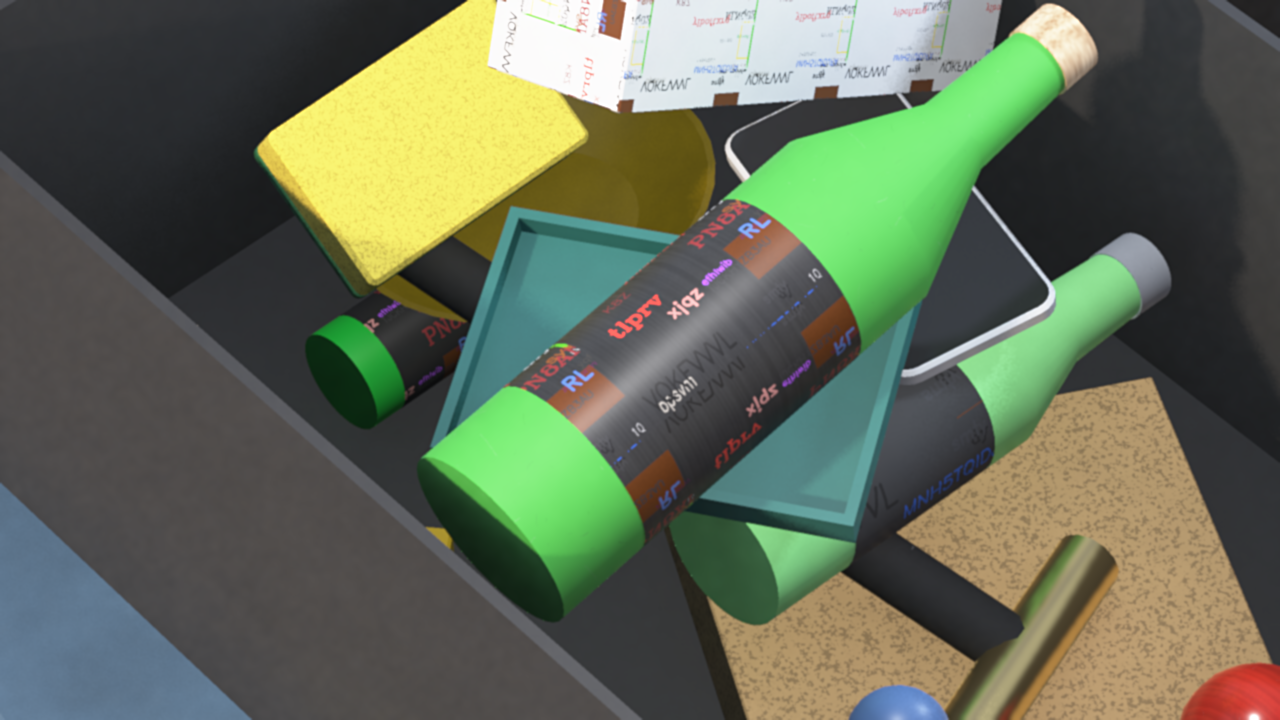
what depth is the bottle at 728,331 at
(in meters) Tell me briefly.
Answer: Close to 1.57 metres.
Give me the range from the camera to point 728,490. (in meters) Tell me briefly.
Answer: I'd estimate 1.63 metres.
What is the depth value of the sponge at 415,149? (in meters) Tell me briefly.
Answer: It's about 1.69 metres away.
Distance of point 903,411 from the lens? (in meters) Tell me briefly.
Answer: Depth: 1.67 metres.
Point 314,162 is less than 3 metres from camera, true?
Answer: Yes
